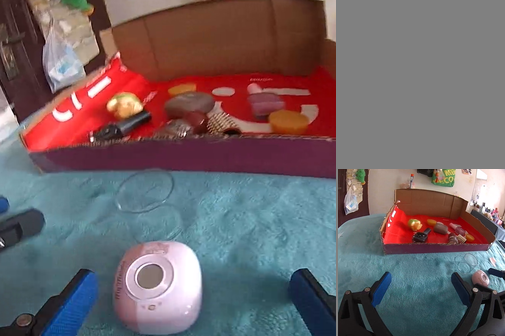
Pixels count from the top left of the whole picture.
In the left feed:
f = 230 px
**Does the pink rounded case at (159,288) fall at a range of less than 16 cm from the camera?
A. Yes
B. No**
A

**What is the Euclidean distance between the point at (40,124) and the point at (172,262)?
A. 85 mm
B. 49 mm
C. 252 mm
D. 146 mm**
C

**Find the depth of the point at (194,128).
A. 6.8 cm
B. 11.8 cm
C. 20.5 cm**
C

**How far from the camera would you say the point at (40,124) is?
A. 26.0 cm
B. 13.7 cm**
A

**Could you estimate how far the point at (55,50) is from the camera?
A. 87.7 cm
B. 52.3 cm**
A

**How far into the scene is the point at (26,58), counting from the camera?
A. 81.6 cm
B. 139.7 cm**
A

